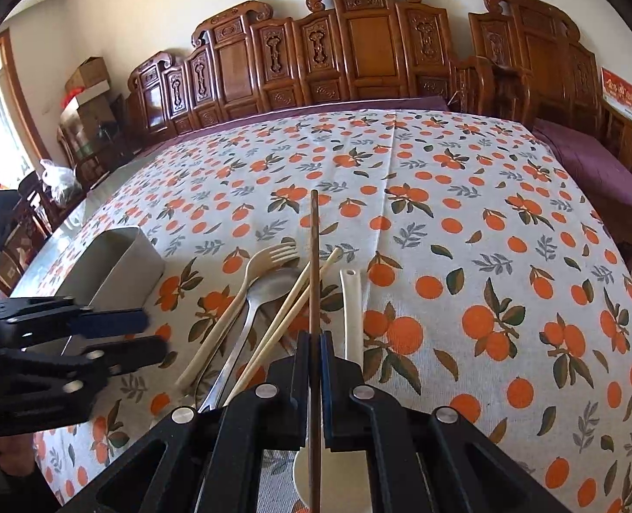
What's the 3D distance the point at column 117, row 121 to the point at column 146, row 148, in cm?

42.2 cm

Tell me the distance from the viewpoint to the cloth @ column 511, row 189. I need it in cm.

24.9 cm

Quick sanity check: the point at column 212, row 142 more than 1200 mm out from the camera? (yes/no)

no

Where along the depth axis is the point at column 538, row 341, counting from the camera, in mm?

131 mm

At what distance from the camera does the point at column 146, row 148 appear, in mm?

1524 mm

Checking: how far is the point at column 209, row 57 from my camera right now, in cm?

110.0 cm

